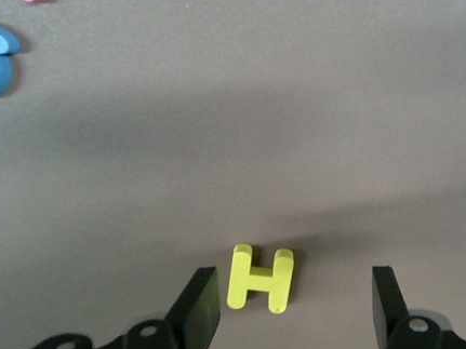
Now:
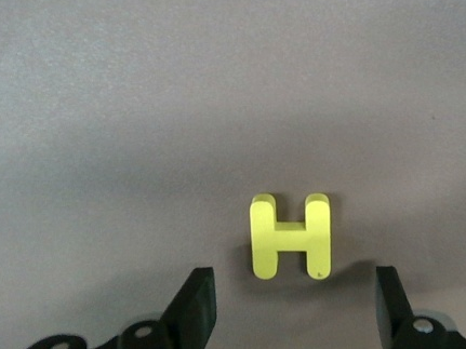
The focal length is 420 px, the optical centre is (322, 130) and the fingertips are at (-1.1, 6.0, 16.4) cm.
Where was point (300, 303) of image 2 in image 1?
[259, 333]
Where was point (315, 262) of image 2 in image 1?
[275, 300]
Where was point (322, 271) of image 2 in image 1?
[280, 307]
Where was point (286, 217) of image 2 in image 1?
[259, 262]
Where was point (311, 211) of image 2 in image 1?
[279, 263]
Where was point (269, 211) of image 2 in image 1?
[247, 259]
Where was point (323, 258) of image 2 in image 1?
[282, 298]
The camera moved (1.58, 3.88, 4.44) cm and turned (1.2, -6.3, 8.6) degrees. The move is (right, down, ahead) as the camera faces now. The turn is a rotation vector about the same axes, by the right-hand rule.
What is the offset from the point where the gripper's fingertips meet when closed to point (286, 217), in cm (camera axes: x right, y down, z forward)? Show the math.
Match in image 1: (259, 262)
Lens distortion: small
Corrected for the turn = (259, 262) rotated by (-1.2, 6.3, -8.6) degrees = (326, 275)
Shift in y = 275 − 217 = 58 px
Pixels from centre = 275 − 130 = 145 px
Depth = (focal length × move down − pixels from centre × move ahead) ÷ shift = (420 × 3.88 − 145 × 4.44) ÷ 58 = (1629.6 − 643.8) ÷ 58 = 985.8 ÷ 58 = 17.0 cm
Right of the camera = (x − centre x) × depth ÷ focal length = (286 − 322) × 17.0 ÷ 420 = -1.5 cm
Down from the camera = (y − centre y) × depth ÷ focal length = (217 − 130) × 17.0 ÷ 420 = 3.5 cm
Offset = (right, down, depth) − fingertips = (-1.5, 3.5, 17.0) − (-1.1, 6.0, 16.4) = (-0.4, -2.5, 0.6) cm
If I closed now, would that point be between the fingertips? no
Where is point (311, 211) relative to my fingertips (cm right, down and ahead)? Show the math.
Match in image 1: (279, 263)
Lens distortion: small
Corrected for the turn = (279, 263) rotated by (-1.2, 6.3, -8.6) degrees = (346, 274)
Shift in y = 274 − 211 = 63 px
Pixels from centre = 274 − 130 = 144 px
Depth = (focal length × move down − pixels from centre × move ahead) ÷ shift = (420 × 3.88 − 144 × 4.44) ÷ 63 = (1629.6 − 639.36) ÷ 63 = 990.24 ÷ 63 = 15.7 cm
Right of the camera = (x − centre x) × depth ÷ focal length = (311 − 322) × 15.7 ÷ 420 = -0.4 cm
Down from the camera = (y − centre y) × depth ÷ focal length = (211 − 130) × 15.7 ÷ 420 = 3.0 cm
Offset = (right, down, depth) − fingertips = (-0.4, 3.0, 15.7) − (-1.1, 6.0, 16.4) = (0.7, -3.0, -0.7) cm
If I closed now, would that point be between the fingertips? no
